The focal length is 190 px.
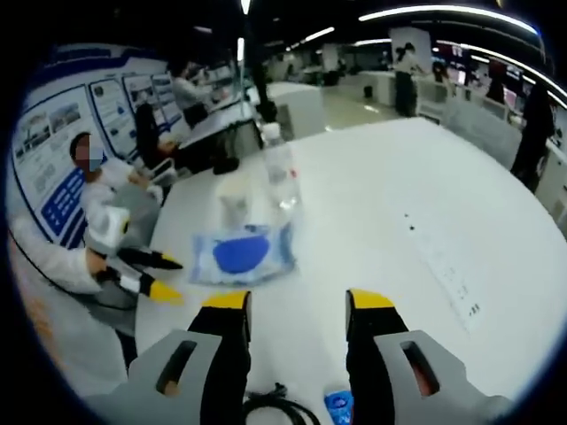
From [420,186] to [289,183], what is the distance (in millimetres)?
310

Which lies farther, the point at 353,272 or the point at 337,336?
the point at 353,272

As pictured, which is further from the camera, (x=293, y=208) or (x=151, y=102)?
(x=151, y=102)

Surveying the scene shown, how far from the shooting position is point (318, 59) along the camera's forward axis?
388.5 cm

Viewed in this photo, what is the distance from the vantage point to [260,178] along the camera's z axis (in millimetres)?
514

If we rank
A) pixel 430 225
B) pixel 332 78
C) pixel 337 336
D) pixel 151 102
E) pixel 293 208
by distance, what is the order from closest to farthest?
pixel 337 336 → pixel 430 225 → pixel 293 208 → pixel 151 102 → pixel 332 78

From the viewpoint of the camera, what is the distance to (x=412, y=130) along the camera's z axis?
605 millimetres

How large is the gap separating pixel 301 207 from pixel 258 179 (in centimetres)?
18.2

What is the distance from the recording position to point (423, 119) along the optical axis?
2.251 ft

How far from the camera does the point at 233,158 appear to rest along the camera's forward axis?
59.9cm

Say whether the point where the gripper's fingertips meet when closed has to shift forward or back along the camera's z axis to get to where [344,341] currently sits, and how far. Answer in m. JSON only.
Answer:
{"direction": "forward", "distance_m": 0.065}

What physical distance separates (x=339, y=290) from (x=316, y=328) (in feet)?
0.218

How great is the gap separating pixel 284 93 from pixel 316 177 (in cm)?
169.5

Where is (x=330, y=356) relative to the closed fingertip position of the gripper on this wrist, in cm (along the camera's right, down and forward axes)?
(3.5, 13.7, 5.3)

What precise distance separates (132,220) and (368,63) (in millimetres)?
5260

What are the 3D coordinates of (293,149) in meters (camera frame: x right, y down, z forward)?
(0.000, -0.194, 0.612)

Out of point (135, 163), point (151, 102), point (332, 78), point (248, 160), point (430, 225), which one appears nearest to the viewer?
point (430, 225)

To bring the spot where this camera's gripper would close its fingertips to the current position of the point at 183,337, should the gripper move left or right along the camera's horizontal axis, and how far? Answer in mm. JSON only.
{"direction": "left", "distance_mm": 54}

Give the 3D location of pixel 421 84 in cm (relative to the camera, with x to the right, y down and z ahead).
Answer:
(159.9, -153.8, 156.6)

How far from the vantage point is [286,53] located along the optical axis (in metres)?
3.802

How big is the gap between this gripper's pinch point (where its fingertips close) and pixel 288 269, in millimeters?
169

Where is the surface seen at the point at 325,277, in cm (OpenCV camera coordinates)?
(4.9, 10.8, 27.1)

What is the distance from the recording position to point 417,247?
26.8cm

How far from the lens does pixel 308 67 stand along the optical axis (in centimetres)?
409.8

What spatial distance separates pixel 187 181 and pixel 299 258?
53.0cm

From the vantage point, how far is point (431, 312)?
18.3 centimetres

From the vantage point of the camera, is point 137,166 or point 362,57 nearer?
point 137,166
